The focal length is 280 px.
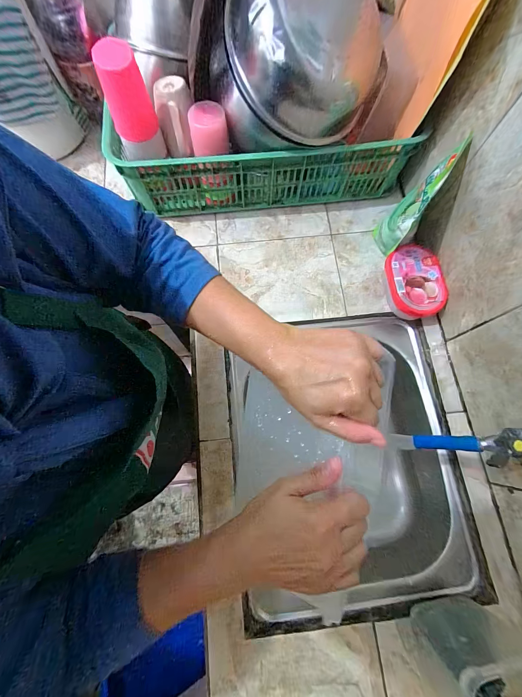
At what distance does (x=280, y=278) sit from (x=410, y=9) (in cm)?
51.2

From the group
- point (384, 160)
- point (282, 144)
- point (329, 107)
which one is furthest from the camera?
point (384, 160)

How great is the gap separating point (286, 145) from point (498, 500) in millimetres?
697

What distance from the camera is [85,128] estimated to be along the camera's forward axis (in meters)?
0.61

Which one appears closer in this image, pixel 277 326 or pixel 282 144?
pixel 277 326

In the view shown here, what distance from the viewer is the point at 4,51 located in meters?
0.47

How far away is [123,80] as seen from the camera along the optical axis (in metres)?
0.41

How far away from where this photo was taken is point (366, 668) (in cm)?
40.5

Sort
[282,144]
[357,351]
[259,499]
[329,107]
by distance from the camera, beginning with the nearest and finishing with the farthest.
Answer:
[357,351]
[259,499]
[329,107]
[282,144]

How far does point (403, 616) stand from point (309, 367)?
1.534ft

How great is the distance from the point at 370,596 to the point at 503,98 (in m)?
0.76

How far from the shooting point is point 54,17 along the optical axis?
1.740 feet

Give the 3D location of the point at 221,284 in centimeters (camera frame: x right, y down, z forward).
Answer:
(-4.2, -6.8, 29.9)

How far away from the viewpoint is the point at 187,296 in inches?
11.65

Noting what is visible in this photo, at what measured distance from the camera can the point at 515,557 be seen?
43.5 cm

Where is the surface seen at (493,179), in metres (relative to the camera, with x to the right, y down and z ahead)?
(0.341, -0.247, 0.410)

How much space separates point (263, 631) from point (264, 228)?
0.72m

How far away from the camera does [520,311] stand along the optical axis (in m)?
0.39

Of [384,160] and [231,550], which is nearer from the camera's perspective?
[231,550]

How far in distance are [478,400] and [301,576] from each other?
17.02 inches

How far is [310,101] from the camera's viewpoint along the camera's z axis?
44.5 centimetres

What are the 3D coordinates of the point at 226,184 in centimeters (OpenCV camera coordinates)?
(-6.8, -32.7, 56.0)
